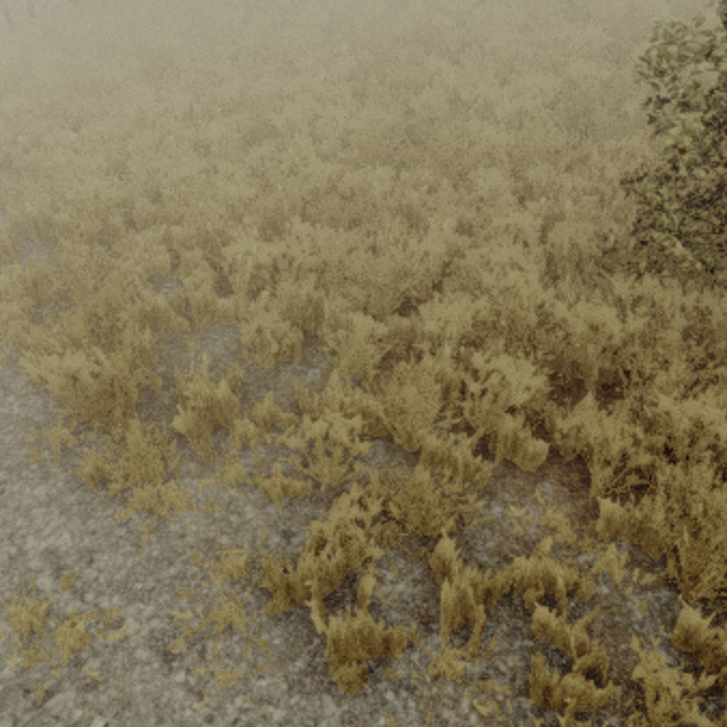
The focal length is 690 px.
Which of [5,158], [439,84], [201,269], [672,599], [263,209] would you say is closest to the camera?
[672,599]

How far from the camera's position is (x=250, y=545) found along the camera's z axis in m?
4.18

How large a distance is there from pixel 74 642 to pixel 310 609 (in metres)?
1.30

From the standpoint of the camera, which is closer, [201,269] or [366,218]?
[201,269]

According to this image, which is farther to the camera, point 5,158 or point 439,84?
point 439,84

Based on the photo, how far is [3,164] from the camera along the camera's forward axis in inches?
378

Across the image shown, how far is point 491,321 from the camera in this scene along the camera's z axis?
233 inches

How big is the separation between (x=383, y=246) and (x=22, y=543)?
4273 mm

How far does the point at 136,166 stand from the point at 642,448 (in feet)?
21.2

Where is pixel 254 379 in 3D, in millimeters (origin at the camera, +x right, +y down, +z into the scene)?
(-881, 135, 5440)

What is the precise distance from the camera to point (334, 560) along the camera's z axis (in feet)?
12.0

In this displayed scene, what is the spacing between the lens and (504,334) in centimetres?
542

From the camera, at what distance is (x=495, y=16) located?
1252 centimetres

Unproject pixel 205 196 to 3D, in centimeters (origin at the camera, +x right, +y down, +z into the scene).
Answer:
(-169, -175, 723)

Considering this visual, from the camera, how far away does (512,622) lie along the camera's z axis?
12.3 ft

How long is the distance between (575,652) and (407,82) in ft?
28.6

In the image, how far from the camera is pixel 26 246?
24.1 feet

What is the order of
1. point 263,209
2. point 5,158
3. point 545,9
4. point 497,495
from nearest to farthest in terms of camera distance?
point 497,495
point 263,209
point 5,158
point 545,9

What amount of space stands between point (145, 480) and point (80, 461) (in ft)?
1.50

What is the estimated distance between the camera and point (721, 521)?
11.9 ft

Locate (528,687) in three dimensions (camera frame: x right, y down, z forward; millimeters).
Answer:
(816, 1633, 3476)

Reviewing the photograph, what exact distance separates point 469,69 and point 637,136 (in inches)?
145

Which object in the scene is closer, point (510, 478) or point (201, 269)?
point (510, 478)
